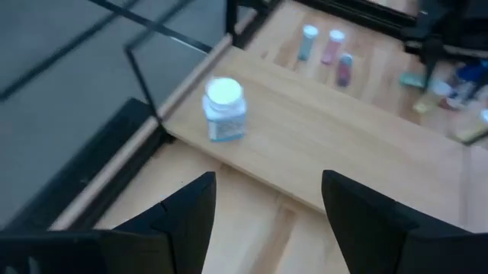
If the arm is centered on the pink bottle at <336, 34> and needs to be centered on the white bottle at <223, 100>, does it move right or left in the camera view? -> left
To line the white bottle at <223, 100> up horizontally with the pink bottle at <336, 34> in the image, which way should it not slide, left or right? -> left
